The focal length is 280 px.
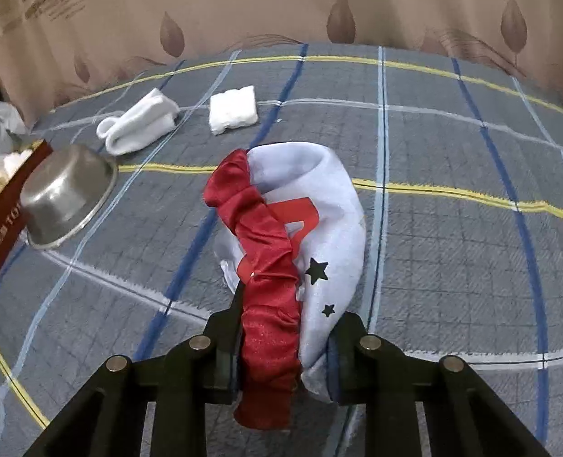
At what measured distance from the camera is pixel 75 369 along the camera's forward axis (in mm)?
115

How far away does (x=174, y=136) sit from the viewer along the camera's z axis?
25.7cm

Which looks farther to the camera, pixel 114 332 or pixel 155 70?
pixel 155 70

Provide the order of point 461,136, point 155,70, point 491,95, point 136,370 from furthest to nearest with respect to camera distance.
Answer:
1. point 155,70
2. point 491,95
3. point 461,136
4. point 136,370

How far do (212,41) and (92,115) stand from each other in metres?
0.236

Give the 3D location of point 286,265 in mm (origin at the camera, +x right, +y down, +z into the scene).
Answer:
(2, 13, 95)

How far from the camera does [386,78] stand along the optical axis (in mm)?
269

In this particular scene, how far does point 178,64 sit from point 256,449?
49.4 centimetres

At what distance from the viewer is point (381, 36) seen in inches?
11.65

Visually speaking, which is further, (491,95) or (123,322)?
(491,95)

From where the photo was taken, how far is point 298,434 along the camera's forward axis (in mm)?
94

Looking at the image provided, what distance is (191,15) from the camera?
0.329 m

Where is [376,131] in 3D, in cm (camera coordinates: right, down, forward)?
(7.8, -7.9, 21.2)

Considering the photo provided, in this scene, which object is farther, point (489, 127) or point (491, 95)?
point (491, 95)

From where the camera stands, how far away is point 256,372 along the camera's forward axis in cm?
7.8

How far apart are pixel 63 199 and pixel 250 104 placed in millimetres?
191

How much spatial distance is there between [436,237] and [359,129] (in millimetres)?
116

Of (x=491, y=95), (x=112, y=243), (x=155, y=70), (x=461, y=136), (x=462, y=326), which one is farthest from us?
(x=155, y=70)

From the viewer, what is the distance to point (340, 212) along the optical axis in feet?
0.326

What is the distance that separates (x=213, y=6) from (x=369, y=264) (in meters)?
0.416

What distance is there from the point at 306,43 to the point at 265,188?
341 mm

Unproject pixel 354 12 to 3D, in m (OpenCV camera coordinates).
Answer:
(0.096, -0.286, 0.280)

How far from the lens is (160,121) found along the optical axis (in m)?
0.246
